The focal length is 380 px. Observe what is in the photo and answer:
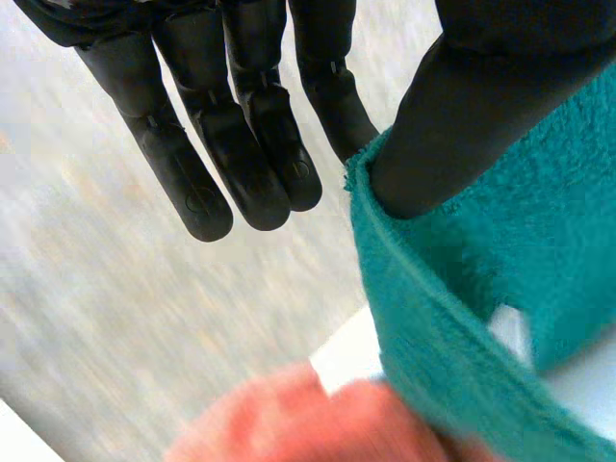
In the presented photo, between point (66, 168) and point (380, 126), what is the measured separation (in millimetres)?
531

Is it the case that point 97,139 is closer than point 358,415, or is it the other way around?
point 358,415

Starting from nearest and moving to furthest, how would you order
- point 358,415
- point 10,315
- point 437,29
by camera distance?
point 358,415
point 10,315
point 437,29

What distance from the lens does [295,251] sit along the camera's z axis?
65.6 centimetres

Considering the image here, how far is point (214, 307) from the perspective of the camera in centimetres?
61.5

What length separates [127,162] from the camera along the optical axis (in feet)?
1.93

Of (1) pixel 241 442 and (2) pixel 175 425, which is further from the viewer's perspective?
(2) pixel 175 425

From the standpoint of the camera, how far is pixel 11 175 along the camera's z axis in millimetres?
546

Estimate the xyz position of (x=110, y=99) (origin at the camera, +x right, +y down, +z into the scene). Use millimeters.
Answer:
(-310, -210, 584)

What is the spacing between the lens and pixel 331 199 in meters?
0.68

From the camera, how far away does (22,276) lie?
54.6 centimetres

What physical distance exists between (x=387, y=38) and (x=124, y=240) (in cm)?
59.9

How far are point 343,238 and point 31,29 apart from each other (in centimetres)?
58.3

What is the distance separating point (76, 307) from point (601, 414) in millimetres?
631

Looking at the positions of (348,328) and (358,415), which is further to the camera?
(348,328)

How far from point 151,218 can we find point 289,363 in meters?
0.33

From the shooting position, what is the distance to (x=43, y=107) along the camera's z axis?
0.56m

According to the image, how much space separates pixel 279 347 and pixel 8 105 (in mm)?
554

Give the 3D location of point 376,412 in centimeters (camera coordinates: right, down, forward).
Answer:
(4.5, 11.9, 25.0)

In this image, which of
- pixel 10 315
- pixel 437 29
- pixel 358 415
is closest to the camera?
pixel 358 415

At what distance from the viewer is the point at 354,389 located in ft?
0.98

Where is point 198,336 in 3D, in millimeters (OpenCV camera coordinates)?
(-178, 165, 608)

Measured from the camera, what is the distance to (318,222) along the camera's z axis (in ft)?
2.19
